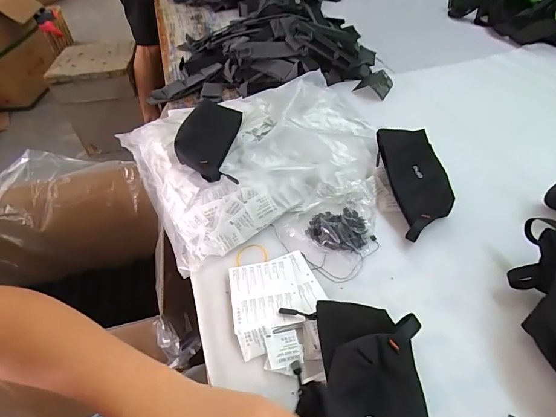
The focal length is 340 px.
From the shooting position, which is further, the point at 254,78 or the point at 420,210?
the point at 254,78

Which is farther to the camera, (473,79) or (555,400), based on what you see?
(473,79)

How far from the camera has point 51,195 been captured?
2.965ft

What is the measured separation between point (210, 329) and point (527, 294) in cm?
42.1

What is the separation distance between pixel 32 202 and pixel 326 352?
2.932ft

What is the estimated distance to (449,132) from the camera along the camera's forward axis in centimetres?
73.2

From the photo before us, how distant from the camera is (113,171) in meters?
0.943

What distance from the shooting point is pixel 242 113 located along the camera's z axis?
68.2 cm

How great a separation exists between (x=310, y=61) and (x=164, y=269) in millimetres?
603

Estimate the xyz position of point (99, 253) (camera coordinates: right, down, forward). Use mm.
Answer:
(-573, 145, 1092)

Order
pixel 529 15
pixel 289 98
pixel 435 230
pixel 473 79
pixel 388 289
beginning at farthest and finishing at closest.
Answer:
1. pixel 529 15
2. pixel 473 79
3. pixel 289 98
4. pixel 435 230
5. pixel 388 289

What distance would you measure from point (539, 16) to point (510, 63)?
0.908 ft

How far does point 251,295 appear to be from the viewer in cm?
46.1

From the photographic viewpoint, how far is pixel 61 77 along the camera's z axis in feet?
5.499

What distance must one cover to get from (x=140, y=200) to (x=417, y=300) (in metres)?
0.784

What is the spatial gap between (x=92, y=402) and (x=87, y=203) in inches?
31.97

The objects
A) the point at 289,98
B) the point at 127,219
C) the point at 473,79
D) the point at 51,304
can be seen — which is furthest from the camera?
the point at 127,219

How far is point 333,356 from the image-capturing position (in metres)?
0.375

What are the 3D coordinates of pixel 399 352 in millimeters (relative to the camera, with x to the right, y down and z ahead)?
(131, 155, 366)

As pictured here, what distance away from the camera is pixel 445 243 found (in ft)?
1.696

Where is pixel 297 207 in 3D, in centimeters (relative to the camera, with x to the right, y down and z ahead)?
(3.2, -0.2, 56.8)

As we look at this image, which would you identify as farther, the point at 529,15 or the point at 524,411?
the point at 529,15

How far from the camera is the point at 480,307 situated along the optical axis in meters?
0.451
